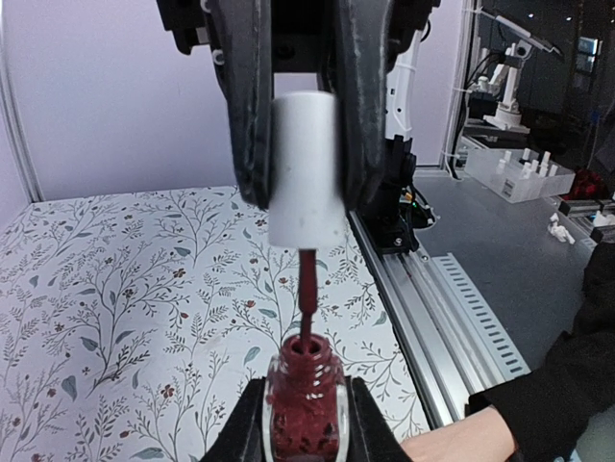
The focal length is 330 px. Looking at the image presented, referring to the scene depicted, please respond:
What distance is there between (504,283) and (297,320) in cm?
29.6

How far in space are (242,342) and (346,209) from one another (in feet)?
0.990

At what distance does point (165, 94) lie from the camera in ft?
1.891

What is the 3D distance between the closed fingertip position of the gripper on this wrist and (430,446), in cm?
19.2

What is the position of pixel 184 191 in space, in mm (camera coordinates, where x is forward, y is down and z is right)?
(623, -71, -240)

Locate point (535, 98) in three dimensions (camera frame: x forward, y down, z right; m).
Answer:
(3.298, -1.655, 2.997)

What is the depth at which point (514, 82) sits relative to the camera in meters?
1.009

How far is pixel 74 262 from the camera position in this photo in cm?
42.5

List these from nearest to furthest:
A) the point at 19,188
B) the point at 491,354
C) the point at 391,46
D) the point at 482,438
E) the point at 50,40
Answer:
1. the point at 391,46
2. the point at 482,438
3. the point at 491,354
4. the point at 50,40
5. the point at 19,188

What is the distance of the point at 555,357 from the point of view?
267 mm

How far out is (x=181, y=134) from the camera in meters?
0.624

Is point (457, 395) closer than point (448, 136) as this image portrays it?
Yes

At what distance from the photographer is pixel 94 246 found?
46.1cm

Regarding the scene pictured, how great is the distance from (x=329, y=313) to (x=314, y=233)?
1.060ft

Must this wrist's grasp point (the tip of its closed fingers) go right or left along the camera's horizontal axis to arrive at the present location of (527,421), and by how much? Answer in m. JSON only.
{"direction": "right", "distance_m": 0.183}

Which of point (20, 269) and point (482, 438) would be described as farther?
point (20, 269)

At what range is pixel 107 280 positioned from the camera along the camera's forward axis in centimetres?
39.7

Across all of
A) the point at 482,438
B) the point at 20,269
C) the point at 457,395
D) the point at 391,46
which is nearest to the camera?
the point at 391,46

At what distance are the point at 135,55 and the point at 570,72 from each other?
4.933 meters

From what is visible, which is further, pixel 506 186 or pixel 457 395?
pixel 506 186

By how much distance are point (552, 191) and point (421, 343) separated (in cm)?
61.3

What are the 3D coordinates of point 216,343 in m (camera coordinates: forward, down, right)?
(0.326, 0.124, -0.093)

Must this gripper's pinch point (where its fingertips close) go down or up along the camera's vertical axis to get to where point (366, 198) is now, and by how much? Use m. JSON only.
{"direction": "up", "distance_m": 0.057}

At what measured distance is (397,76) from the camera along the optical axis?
0.395 metres

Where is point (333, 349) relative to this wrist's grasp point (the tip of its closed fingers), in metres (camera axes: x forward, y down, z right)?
(0.230, 0.076, 0.030)

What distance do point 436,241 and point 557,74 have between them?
4.528 metres

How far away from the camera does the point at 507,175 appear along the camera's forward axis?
1.990 feet
